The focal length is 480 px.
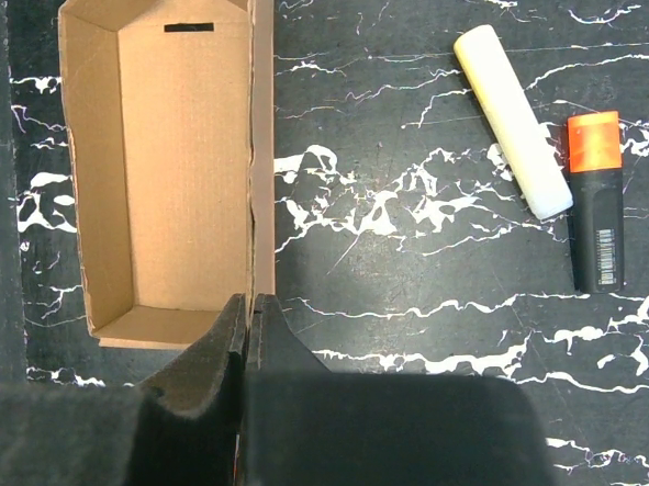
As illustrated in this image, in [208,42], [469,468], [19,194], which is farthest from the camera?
[19,194]

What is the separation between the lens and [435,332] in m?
0.307

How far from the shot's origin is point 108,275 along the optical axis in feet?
0.887

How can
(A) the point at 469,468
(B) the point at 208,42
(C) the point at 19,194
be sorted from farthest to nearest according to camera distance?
1. (C) the point at 19,194
2. (B) the point at 208,42
3. (A) the point at 469,468

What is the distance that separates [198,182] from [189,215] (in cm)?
2.1

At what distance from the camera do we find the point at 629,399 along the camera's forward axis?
31.0 centimetres

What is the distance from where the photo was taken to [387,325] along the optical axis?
0.307 metres

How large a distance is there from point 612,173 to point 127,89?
288 millimetres

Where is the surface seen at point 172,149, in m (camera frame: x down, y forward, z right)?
(-0.057, 0.284, -0.093)

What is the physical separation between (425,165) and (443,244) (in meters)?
0.050

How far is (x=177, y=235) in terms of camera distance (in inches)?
11.50

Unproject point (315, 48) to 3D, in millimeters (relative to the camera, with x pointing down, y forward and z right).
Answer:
(-122, 300, -6)

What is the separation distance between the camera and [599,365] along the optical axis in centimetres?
30.9

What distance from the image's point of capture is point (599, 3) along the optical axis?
301 mm

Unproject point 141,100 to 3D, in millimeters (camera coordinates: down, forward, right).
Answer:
(-87, 279, -111)

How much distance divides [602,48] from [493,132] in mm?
82

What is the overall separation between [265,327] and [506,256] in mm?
234

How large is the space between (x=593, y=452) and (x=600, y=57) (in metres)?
0.242

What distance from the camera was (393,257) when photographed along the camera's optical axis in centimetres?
30.5

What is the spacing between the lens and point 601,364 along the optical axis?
309mm

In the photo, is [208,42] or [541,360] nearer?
[208,42]

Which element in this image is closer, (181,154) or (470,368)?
(181,154)

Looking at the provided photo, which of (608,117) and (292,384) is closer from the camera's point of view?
(292,384)
